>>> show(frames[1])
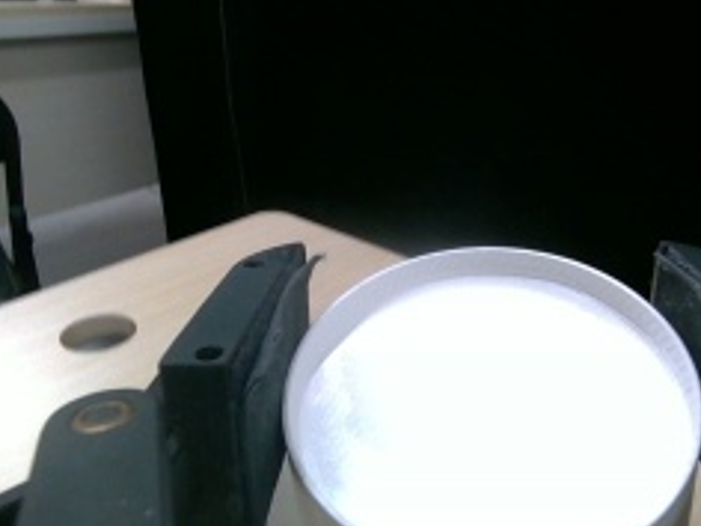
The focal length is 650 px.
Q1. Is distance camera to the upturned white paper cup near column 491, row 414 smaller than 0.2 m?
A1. yes

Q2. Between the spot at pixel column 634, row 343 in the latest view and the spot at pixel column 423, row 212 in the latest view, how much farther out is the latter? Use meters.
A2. Depth-wise, the spot at pixel column 423, row 212 in the latest view exceeds the spot at pixel column 634, row 343 in the latest view by 1.20 m.

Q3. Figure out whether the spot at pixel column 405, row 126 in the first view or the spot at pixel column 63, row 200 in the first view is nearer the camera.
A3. The spot at pixel column 63, row 200 in the first view and the spot at pixel column 405, row 126 in the first view differ in depth, and the closer of them is the spot at pixel column 405, row 126 in the first view.

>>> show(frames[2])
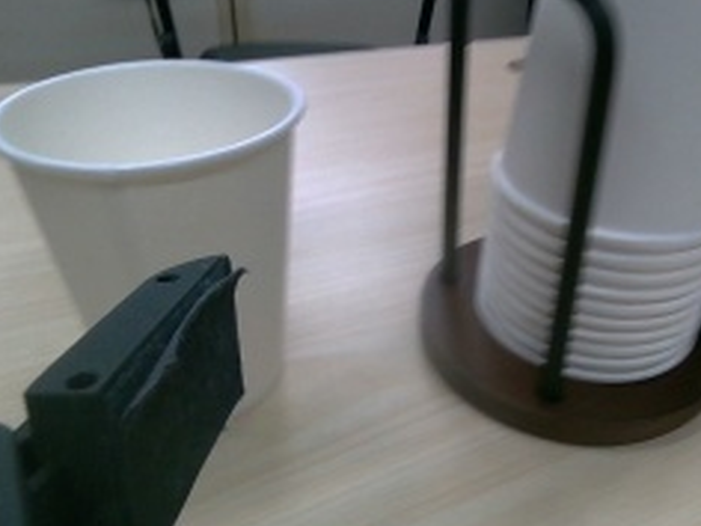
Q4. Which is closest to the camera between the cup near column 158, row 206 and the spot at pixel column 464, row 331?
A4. Between the spot at pixel column 464, row 331 and the cup near column 158, row 206, the nearer to the camera turns out to be the cup near column 158, row 206.

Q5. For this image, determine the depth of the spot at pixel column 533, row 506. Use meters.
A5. By my estimate, the spot at pixel column 533, row 506 is 0.17 m from the camera.

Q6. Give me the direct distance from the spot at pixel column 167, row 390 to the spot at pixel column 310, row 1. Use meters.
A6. The real-world distance between the spot at pixel column 167, row 390 and the spot at pixel column 310, row 1 is approximately 1.59 m.

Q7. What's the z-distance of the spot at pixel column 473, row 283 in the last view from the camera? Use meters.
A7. The z-distance from the camera to the spot at pixel column 473, row 283 in the last view is 0.24 m.

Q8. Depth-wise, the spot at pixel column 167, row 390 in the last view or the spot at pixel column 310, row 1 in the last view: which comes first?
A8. Between the spot at pixel column 167, row 390 in the last view and the spot at pixel column 310, row 1 in the last view, the lens is nearest to the spot at pixel column 167, row 390 in the last view.

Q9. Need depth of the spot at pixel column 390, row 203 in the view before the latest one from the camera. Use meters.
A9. From where the picture was taken, the spot at pixel column 390, row 203 in the view before the latest one is about 1.34 m away.

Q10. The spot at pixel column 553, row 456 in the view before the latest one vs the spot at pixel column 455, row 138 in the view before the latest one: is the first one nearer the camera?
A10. yes

